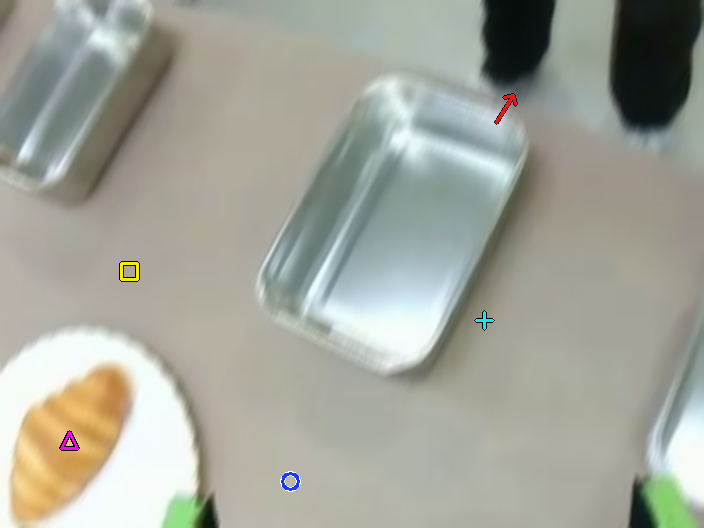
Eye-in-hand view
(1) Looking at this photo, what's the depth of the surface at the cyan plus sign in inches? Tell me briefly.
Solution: Around 19.2 in.
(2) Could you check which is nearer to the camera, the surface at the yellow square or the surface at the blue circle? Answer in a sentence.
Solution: That's the surface at the blue circle.
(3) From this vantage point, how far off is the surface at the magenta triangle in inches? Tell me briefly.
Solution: Somewhere near 19.8 in.
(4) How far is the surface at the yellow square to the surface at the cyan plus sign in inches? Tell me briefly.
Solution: ~11.1 in
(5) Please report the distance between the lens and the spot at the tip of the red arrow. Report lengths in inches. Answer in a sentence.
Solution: It's about 60.6 in away.
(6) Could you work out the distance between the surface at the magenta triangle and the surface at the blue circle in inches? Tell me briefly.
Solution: Around 6.5 in, point to point.
